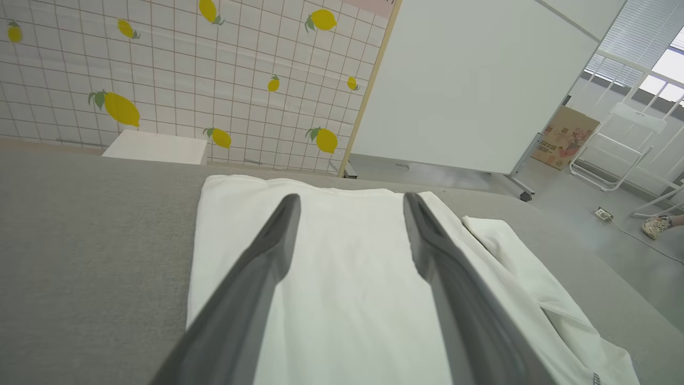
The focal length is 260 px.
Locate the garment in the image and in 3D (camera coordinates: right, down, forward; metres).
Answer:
[342, 277], at (0.002, 0.091, 0.253)

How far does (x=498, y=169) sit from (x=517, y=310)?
1.408m

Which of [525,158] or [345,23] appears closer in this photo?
[345,23]

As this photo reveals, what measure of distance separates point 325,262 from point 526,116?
4.818 ft

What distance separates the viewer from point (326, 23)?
703mm

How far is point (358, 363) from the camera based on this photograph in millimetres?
194

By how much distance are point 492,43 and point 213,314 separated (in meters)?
1.282

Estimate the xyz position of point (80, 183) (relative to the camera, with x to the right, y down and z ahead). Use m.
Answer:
(-0.272, 0.001, 0.264)

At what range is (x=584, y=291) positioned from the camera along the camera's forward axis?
0.367m

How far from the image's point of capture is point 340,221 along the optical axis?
1.050ft

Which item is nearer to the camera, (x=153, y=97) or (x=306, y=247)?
(x=306, y=247)

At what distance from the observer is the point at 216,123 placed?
0.779m

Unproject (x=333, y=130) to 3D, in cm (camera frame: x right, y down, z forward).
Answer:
(-2.6, -17.8, 89.3)

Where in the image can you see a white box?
(155, 146)

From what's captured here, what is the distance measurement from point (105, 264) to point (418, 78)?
1.060m

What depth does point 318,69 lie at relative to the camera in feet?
2.510

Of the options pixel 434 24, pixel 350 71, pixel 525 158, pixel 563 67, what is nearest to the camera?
pixel 350 71

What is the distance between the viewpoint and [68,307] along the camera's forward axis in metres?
0.170

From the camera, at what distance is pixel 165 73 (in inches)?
26.38
